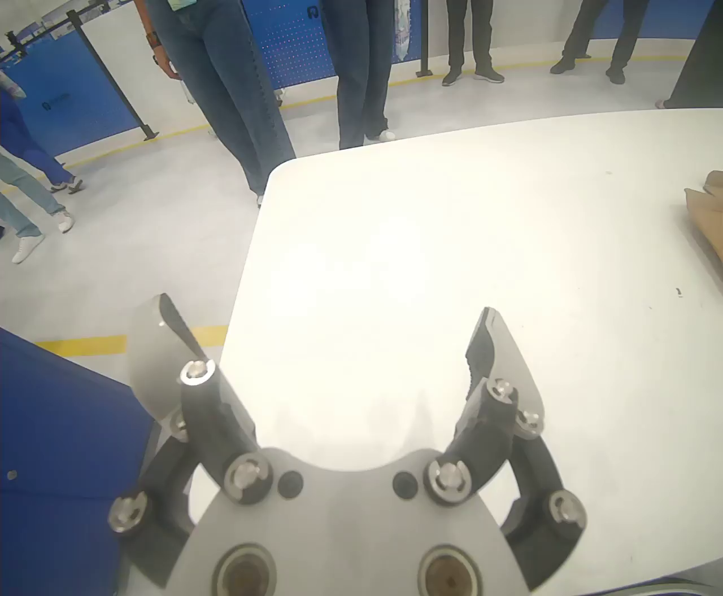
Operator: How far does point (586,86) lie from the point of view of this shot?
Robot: 192.8 centimeters.
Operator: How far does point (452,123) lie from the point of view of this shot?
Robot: 191.8 centimeters.
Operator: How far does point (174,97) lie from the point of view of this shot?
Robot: 283.3 centimeters.
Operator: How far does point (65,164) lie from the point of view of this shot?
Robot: 316.5 centimeters.
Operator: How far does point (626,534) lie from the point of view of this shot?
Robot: 15.3 centimeters.
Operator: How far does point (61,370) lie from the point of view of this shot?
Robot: 60.8 centimeters.
